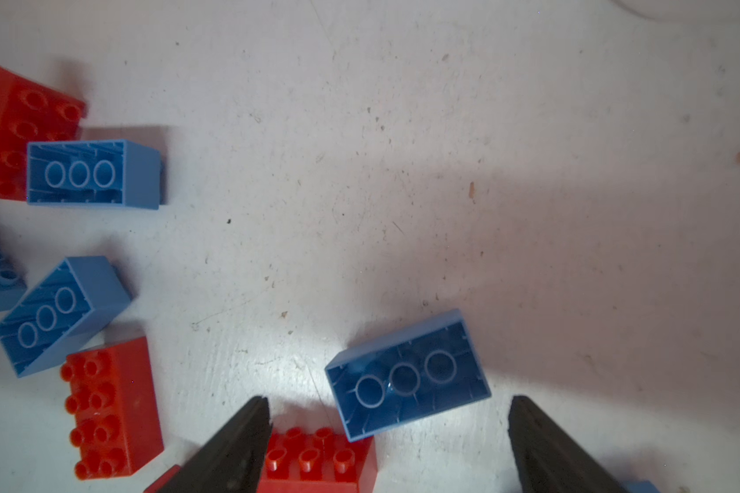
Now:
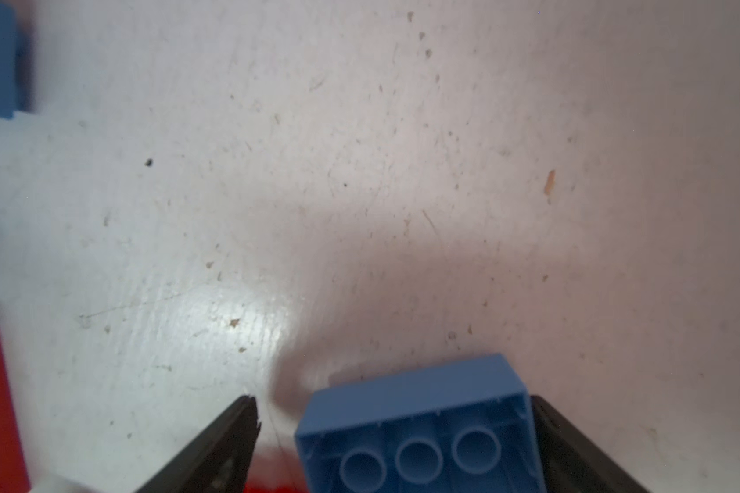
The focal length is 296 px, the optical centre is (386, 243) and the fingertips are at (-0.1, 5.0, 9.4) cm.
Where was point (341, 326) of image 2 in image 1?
[351, 308]
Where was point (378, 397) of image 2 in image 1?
[376, 345]
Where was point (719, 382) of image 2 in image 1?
[628, 311]
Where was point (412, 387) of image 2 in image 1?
[398, 337]
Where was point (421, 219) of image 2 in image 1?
[392, 227]
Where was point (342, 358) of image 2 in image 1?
[355, 328]
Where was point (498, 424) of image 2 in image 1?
[452, 347]
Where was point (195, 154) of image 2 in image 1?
[254, 211]
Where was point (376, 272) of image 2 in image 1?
[369, 267]
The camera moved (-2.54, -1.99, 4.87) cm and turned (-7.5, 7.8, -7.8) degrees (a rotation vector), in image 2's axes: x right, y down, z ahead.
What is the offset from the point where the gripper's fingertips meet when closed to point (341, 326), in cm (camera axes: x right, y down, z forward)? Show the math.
Same point in image 1: (351, 308)
Lens distortion: small
Without the rotation = (351, 308) rotated by (7.5, -7.8, 7.8) degrees = (304, 261)
Disparity in y = 261 - 326 = -65 px
Pixels from centre = 261 - 243 = 18 px
Depth = (focal length * move down - pixels from centre * move ahead) / disparity = (296 * (-1.99) - 18 * 4.87) / (-65) = (-589.04 - 87.66) / (-65) = -676.7 / (-65) = 10.4 cm
Right of the camera = (x - centre x) * depth / focal length = (341 - 386) * 10.4 / 296 = -1.6 cm
Down from the camera = (y - centre y) * depth / focal length = (326 - 243) * 10.4 / 296 = 2.9 cm
From the fingertips = (right, down, depth) - fingertips = (-1.6, 2.9, 10.4) - (-0.1, 5.0, 9.4) = (-1.5, -2.1, 1.0) cm
Between the fingers? no
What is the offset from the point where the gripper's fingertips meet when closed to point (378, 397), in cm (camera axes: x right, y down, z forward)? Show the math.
Same point in image 1: (376, 345)
Lens distortion: small
Without the rotation = (376, 345) rotated by (7.5, -7.8, 7.8) degrees = (325, 300)
Disparity in y = 300 - 397 = -97 px
Pixels from centre = 300 - 243 = 57 px
Depth = (focal length * move down - pixels from centre * move ahead) / disparity = (296 * (-1.99) - 57 * 4.87) / (-97) = (-589.04 - 277.59) / (-97) = -866.63 / (-97) = 8.9 cm
Right of the camera: about -0.2 cm
Down from the camera: about 4.4 cm
From the fingertips = (right, down, depth) - fingertips = (-0.2, 4.4, 8.9) - (-0.1, 5.0, 9.4) = (-0.1, -0.6, -0.5) cm
Between the fingers? yes
